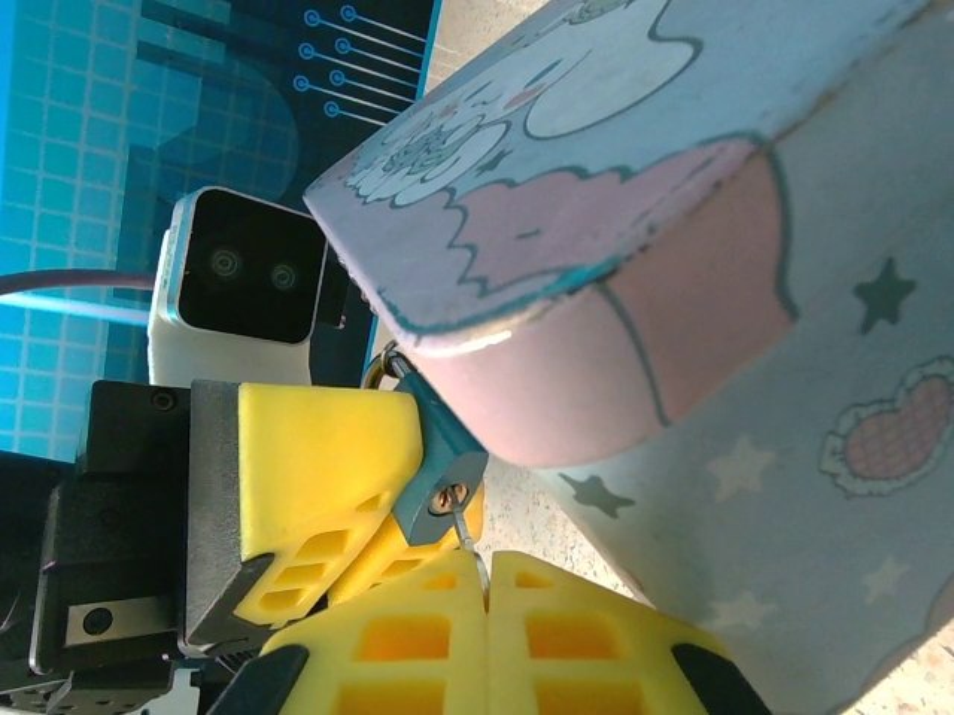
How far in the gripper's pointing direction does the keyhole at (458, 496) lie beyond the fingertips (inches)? Still 0.8 in.
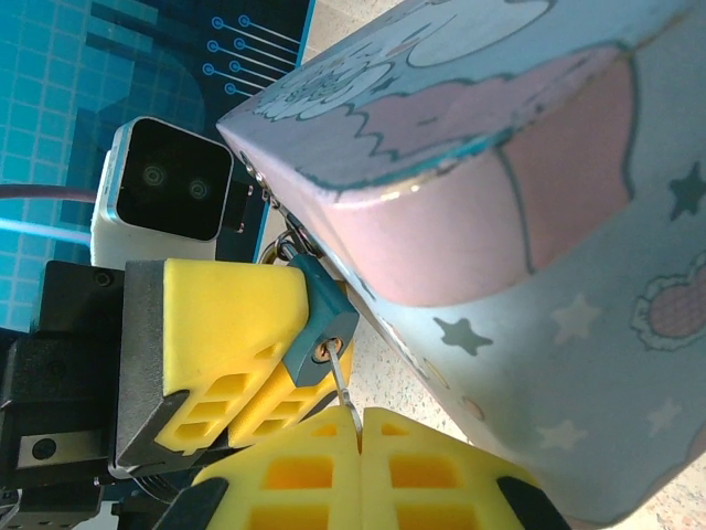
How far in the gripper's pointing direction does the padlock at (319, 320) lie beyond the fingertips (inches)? Still 0.7 in.
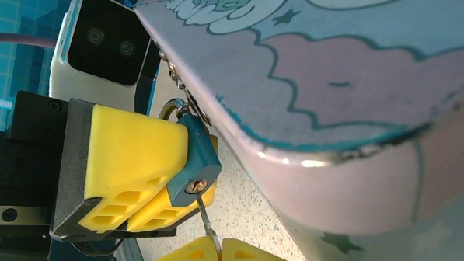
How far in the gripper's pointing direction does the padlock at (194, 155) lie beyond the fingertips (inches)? Still 0.9 in.
